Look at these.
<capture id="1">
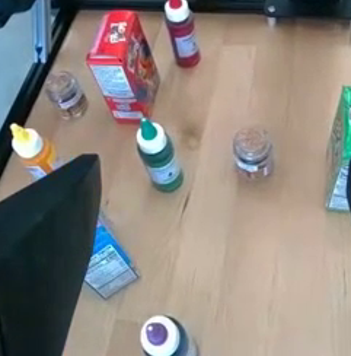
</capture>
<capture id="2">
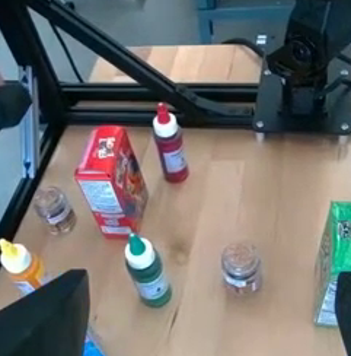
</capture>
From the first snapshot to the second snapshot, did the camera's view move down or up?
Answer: Up
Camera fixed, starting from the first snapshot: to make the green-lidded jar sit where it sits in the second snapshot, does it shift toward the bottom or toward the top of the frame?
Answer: Toward the bottom
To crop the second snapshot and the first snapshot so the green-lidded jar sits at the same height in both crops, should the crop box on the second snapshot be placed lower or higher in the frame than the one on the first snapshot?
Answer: Lower
